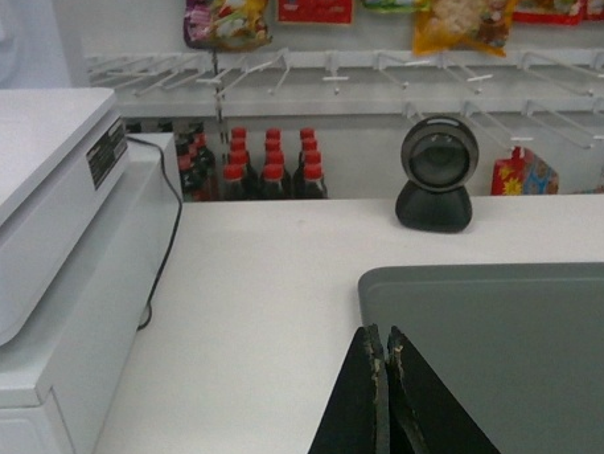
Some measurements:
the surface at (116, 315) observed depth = 43 centimetres
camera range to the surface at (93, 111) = 44 centimetres
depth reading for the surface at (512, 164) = 110 centimetres
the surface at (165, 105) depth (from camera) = 107 centimetres
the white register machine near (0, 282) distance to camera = 29 centimetres
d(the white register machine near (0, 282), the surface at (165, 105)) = 84 centimetres
